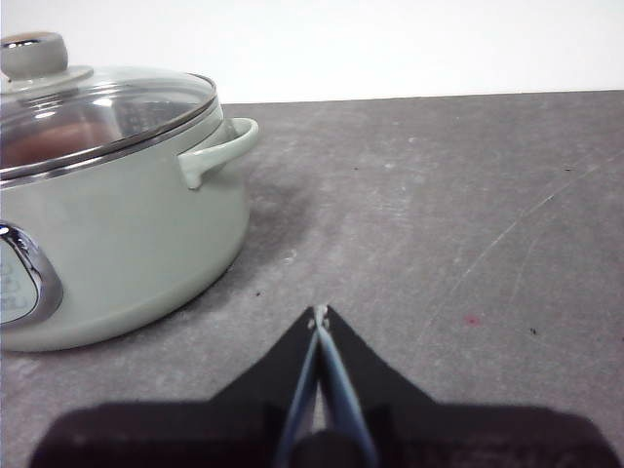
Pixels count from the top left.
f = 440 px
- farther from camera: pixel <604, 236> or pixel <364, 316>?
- pixel <604, 236>
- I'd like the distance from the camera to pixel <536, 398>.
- 9.6 in
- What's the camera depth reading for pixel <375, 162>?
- 21.1 in
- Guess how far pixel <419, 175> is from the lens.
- 19.4 in
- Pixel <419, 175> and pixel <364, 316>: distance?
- 9.2 in
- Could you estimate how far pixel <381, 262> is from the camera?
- 14.3 in
